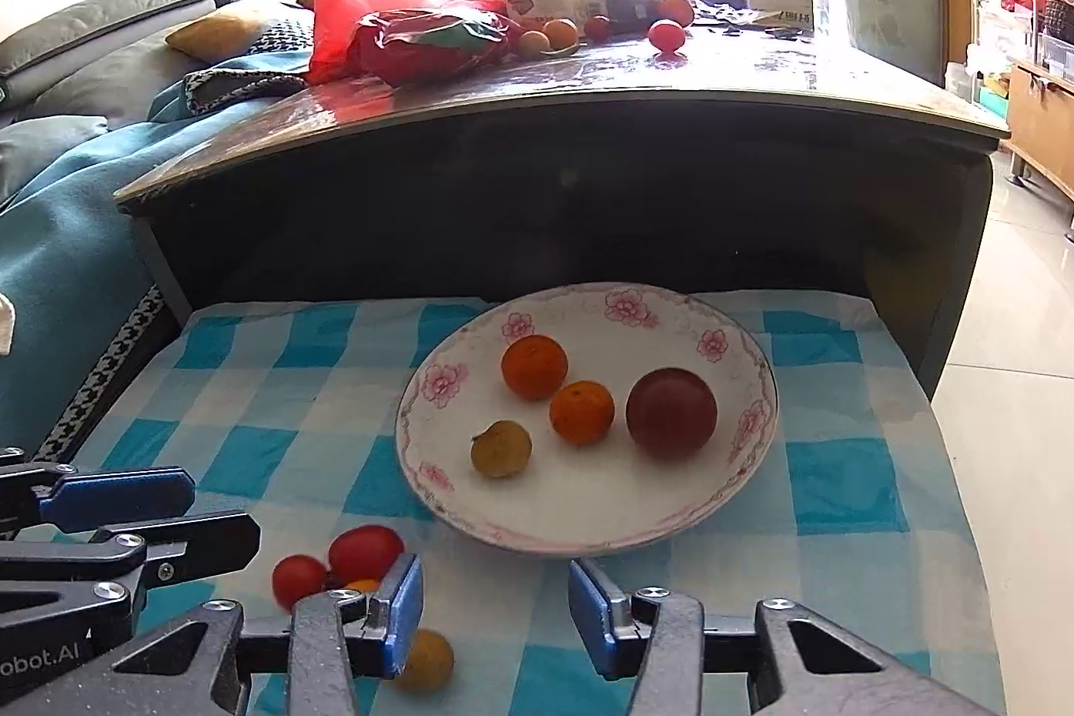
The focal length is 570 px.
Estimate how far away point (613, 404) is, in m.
0.263
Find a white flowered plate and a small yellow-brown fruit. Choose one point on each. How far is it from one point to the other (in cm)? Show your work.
White flowered plate: pixel (757, 381), depth ≈ 24.6 cm
Small yellow-brown fruit: pixel (500, 450), depth ≈ 26.2 cm
Difference across the image ≈ 12.4 cm
Depth difference = 26.2 - 24.6 = 1.6 cm
Distance = √(difference across the image² + depth difference²) = √(12.4² + 1.6²) = 12.5 cm
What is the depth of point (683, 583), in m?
0.219
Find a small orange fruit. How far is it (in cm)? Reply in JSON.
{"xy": [426, 660], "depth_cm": 20.2}
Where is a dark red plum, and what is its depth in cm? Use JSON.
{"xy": [670, 413], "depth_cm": 23.9}
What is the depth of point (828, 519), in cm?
21.9
